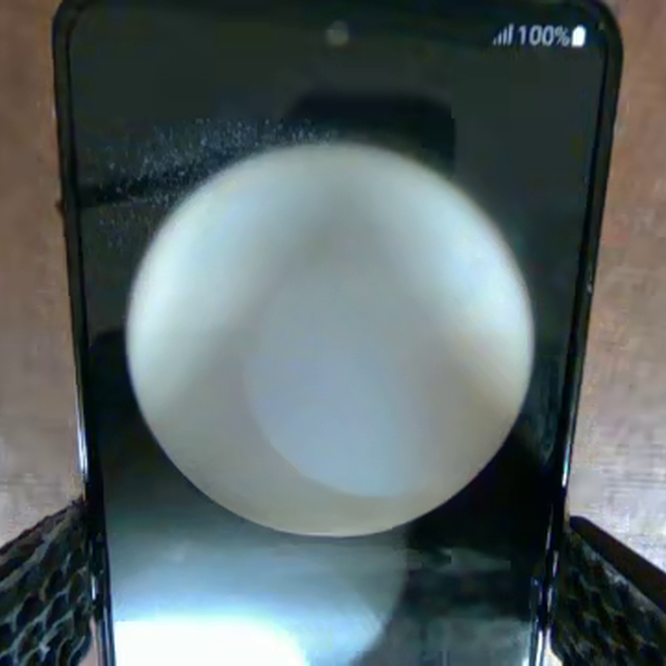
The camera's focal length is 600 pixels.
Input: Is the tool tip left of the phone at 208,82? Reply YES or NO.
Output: NO
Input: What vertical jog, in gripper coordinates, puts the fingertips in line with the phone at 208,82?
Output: 6.7 centimeters up
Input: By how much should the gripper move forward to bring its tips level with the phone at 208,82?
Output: ~1.6 centimeters
